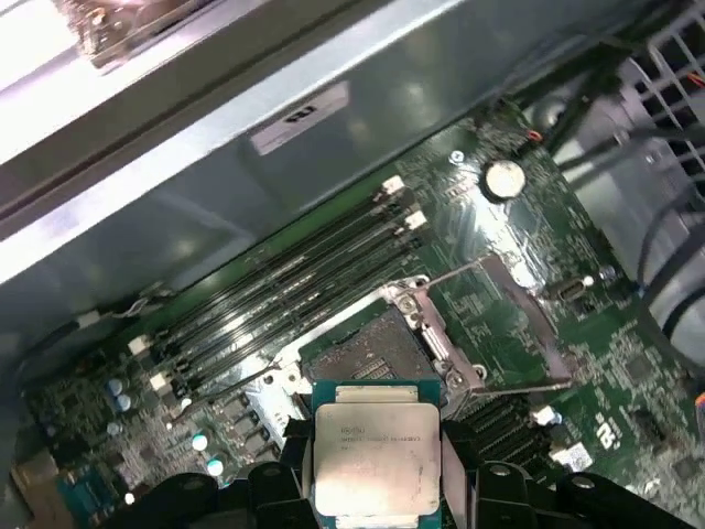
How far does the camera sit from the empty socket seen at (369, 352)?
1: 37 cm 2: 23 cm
2
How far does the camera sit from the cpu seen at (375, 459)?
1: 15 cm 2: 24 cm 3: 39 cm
1
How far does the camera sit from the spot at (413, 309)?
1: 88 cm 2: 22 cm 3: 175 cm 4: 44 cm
2
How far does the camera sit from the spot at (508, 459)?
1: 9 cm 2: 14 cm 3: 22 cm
3
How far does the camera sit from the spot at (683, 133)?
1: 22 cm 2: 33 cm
1
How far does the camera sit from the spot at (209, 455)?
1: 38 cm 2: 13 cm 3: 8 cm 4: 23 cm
4
